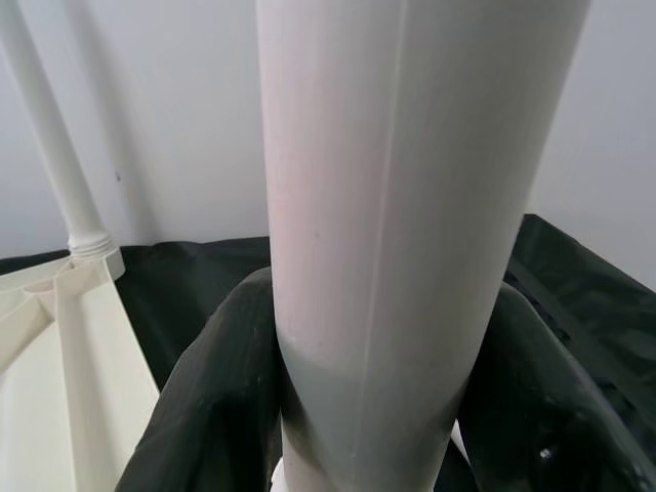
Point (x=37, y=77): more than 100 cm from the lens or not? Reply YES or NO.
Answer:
NO
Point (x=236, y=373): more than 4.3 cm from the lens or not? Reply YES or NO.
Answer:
YES
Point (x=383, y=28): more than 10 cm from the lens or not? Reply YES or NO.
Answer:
NO
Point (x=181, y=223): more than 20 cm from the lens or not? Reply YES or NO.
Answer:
YES
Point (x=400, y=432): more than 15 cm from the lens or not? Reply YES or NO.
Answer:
NO
